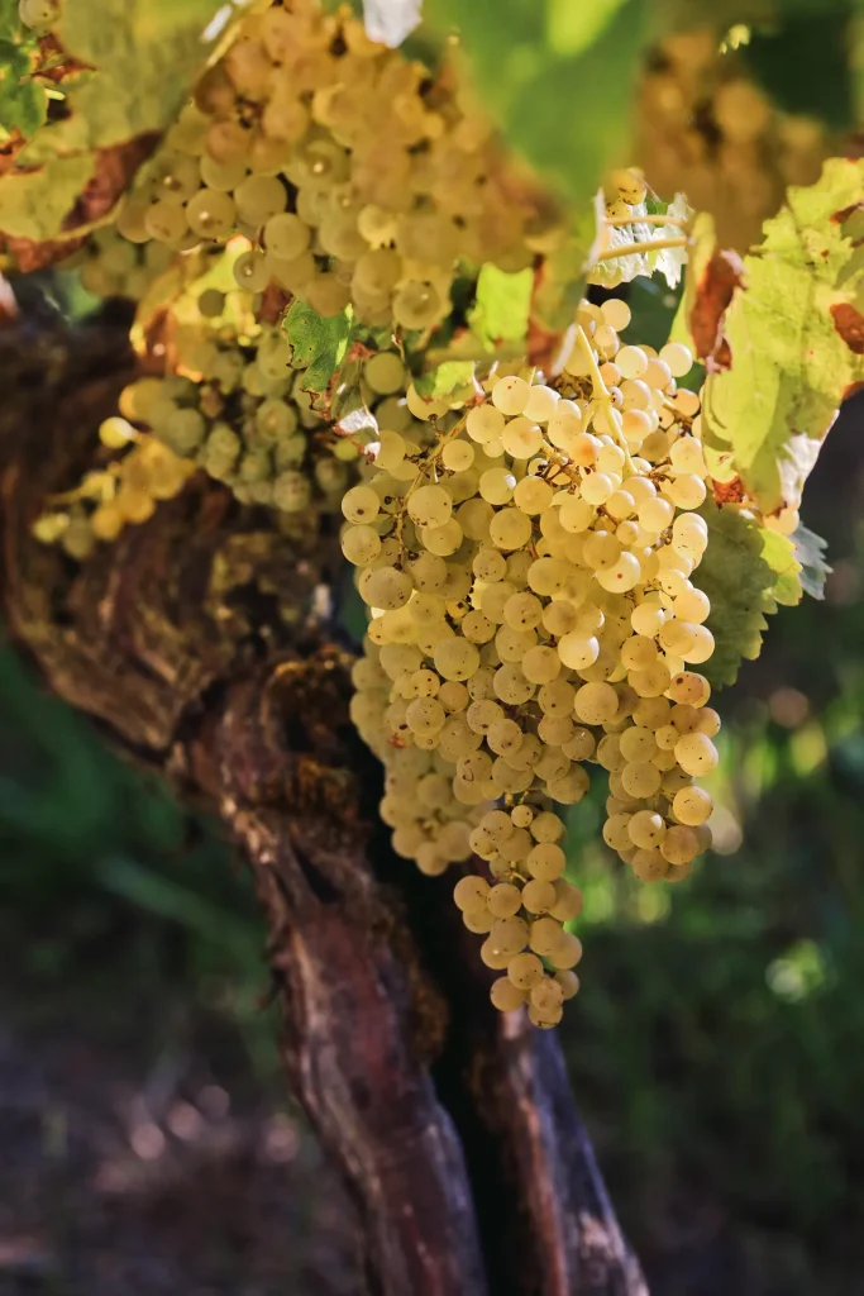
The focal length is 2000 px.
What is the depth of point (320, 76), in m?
0.56
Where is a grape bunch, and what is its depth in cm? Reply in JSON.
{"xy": [539, 638], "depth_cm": 65.9}
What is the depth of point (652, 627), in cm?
63.9
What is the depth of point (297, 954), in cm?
86.8
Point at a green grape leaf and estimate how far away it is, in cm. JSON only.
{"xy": [743, 587], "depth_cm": 69.6}
